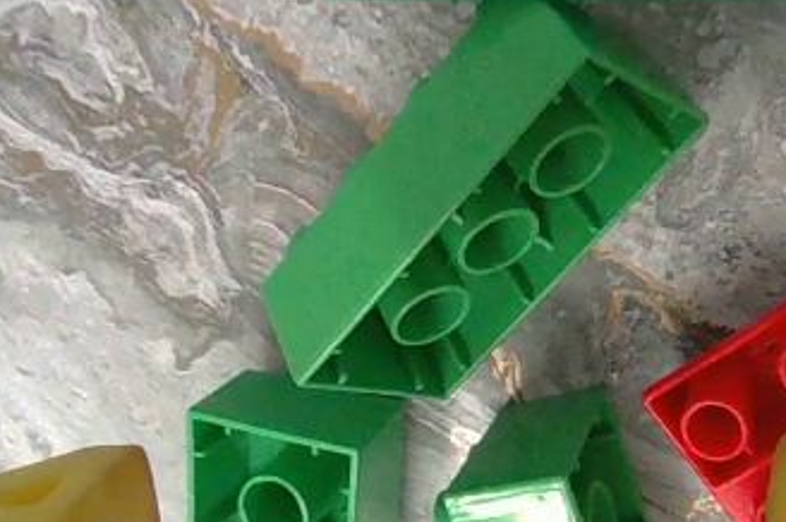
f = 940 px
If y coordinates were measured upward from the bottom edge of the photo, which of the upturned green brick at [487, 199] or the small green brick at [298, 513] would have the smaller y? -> The small green brick.
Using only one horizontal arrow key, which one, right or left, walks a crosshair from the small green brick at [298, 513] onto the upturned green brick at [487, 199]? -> Right.
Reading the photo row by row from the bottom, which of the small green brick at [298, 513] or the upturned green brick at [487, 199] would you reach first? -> The small green brick.
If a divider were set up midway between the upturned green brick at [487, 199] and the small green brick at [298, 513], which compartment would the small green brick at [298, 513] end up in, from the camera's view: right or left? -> Left.
